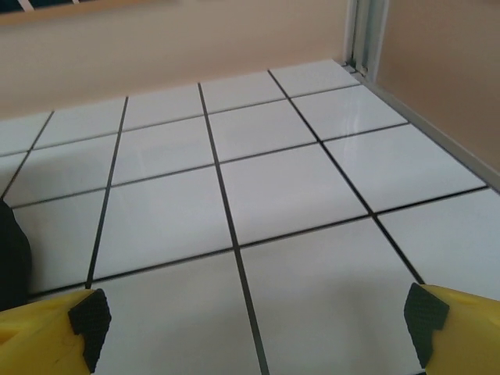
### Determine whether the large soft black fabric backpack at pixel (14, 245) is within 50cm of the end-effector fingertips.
yes

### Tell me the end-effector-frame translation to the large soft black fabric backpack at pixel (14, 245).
16.7cm left; 5.7cm down; 10.5cm forward

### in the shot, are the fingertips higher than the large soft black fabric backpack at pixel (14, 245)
no

